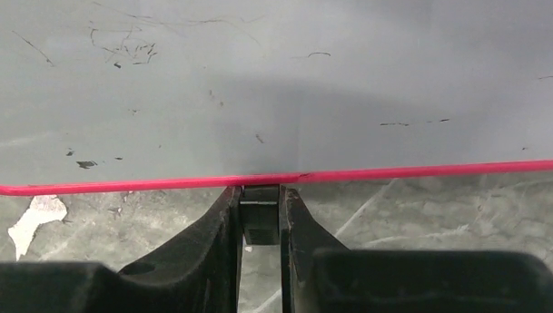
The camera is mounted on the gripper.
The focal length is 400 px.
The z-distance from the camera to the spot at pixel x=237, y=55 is 8.0 cm.
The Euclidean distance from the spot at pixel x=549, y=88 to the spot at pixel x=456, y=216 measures 8.6 cm.
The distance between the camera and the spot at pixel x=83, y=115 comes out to 9.7 cm.
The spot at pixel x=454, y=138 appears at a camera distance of 11.7 cm.
